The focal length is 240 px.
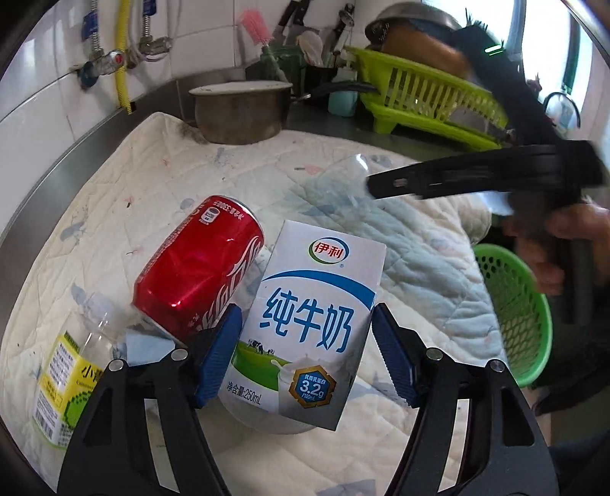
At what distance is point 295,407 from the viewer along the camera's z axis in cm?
9.2

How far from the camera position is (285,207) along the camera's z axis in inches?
10.24

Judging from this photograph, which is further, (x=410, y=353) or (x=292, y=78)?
(x=292, y=78)

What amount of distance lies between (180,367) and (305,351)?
2.40 inches

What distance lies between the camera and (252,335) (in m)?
0.11

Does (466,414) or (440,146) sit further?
(440,146)

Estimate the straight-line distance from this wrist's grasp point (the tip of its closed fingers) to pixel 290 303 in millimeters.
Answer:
15

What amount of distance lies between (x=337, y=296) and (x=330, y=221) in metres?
0.14

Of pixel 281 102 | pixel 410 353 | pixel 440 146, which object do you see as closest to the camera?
pixel 410 353

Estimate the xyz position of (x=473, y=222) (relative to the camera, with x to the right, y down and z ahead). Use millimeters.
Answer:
(275, -39, 317)

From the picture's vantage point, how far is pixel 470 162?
8.8cm

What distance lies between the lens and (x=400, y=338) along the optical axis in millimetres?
82

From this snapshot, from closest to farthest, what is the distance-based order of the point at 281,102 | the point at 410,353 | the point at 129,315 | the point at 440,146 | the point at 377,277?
the point at 410,353 → the point at 377,277 → the point at 129,315 → the point at 281,102 → the point at 440,146

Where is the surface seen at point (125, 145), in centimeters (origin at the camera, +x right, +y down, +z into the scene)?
(-29.0, -16.0, 26.4)

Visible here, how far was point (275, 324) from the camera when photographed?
114 millimetres

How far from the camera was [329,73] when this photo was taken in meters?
0.46

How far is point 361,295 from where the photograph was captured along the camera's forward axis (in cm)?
11.9

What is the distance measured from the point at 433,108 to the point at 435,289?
0.40 metres

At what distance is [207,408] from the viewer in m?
0.13

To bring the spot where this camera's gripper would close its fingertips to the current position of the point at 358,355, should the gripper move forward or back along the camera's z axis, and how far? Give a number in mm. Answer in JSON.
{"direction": "back", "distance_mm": 25}

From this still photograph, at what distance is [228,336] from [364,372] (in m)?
0.11

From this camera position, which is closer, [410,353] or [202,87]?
[410,353]

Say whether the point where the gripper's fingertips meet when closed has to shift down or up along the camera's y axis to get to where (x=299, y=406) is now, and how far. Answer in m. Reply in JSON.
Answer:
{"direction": "down", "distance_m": 0.041}

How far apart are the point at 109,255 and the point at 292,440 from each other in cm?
26.3

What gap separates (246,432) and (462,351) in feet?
0.62

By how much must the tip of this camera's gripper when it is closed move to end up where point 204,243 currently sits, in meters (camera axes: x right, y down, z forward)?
(-0.069, -0.036, 0.017)

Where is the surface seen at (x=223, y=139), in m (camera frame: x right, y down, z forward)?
(-0.138, -0.177, 0.343)
